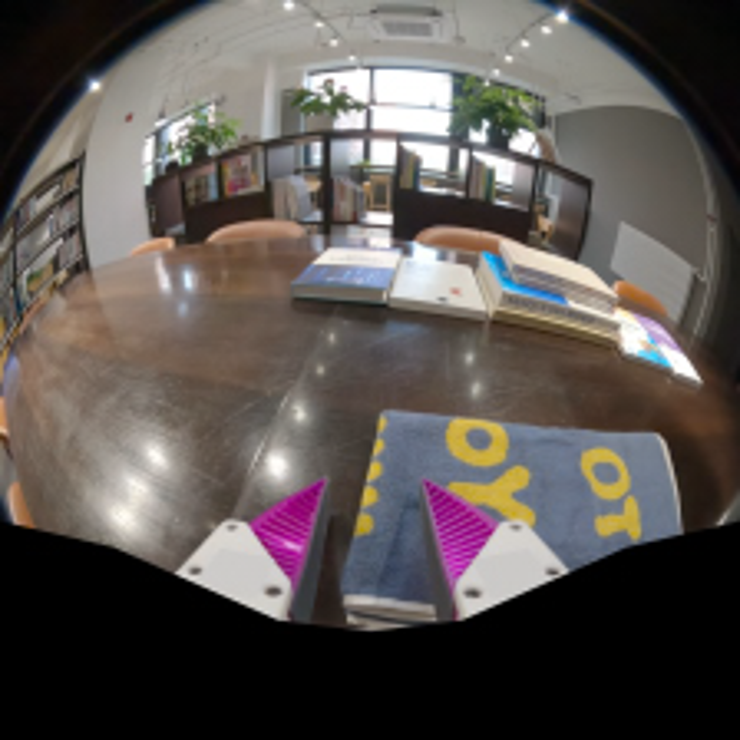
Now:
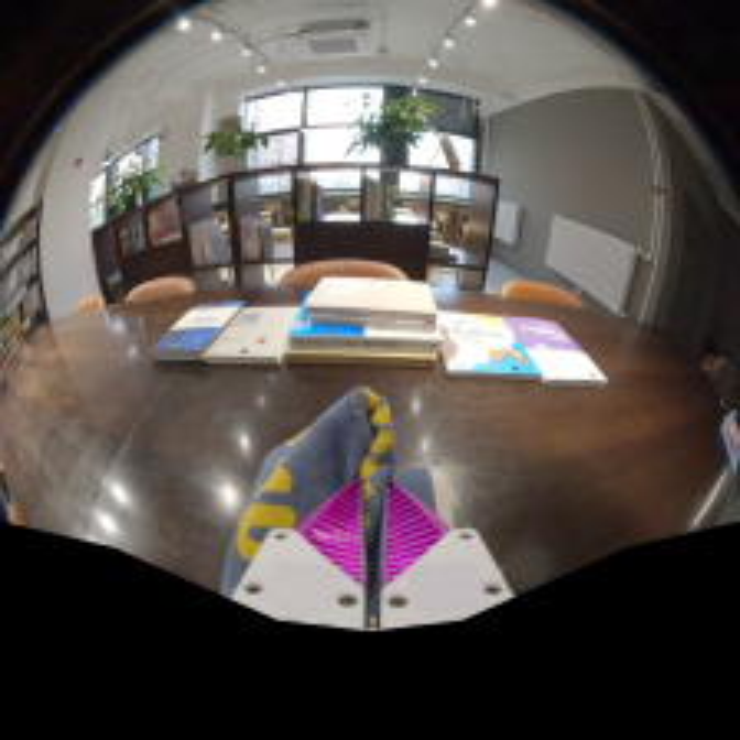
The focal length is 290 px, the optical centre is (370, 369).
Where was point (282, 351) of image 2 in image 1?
[491, 306]
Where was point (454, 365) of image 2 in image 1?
[626, 347]
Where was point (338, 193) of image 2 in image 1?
hidden
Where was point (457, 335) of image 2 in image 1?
hidden
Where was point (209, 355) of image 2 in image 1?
[396, 296]
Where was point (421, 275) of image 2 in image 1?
hidden
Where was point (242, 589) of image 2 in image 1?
on the gripper
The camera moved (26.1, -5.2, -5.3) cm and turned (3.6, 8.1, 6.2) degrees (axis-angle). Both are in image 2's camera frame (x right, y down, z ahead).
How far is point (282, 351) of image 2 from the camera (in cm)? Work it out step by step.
In image 1: (491, 306)
Lens distortion: too large to triangulate
Depth by eye: about 48.7 cm
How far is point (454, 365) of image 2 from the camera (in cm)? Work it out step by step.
In image 1: (626, 347)
Lens distortion: too large to triangulate
Depth by eye: about 47.9 cm
